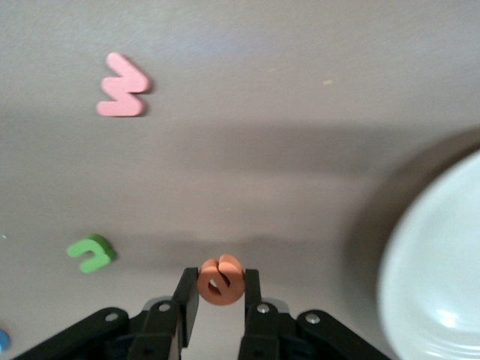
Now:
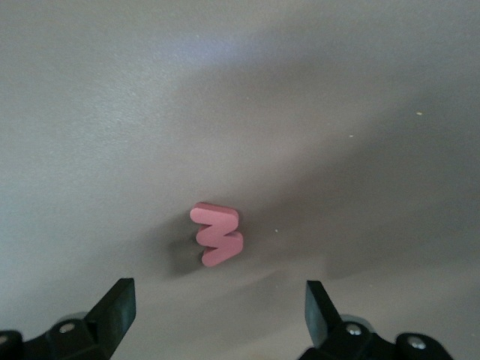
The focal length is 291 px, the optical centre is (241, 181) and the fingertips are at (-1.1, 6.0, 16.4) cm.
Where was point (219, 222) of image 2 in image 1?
[128, 78]
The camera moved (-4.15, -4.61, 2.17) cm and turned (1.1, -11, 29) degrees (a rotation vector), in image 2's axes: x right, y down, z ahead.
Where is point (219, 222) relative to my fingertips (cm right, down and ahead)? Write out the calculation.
Same point in image 1: (128, 78)
Lens distortion: small
Without the rotation = (128, 78) rotated by (-1.1, 11, -29) degrees = (156, 140)
Parallax in y = 140 − 222 = -82 px
Pixels from centre = 140 − 181 = -41 px
Depth = (focal length × move down − pixels from centre × move ahead) / parallax = (291 × (-4.61) − (-41) × 2.17) / (-82) = (-1341.51 − (-88.97)) / (-82) = -1252.54 / (-82) = 15.3 cm
Right of the camera = (x − centre x) × depth / focal length = (219 − 241) × 15.3 / 291 = -1.2 cm
Down from the camera = (y − centre y) × depth / focal length = (222 − 181) × 15.3 / 291 = 2.2 cm
Offset = (right, down, depth) − fingertips = (-1.2, 2.2, 15.3) − (-1.1, 6.0, 16.4) = (-0.1, -3.8, -1.1) cm
Between the fingers? no
